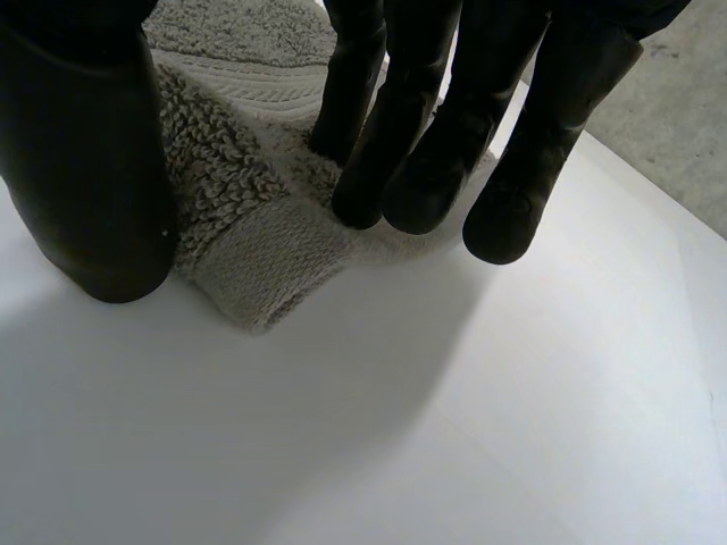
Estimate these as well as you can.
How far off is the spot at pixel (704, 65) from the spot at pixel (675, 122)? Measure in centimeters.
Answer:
6.0 cm
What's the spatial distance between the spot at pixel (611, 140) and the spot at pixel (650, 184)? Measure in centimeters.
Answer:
7.1 cm
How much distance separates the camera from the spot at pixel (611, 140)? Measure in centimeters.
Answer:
54.6 cm
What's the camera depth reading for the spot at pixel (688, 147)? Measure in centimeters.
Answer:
51.3 cm
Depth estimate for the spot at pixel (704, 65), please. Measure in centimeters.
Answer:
47.8 cm
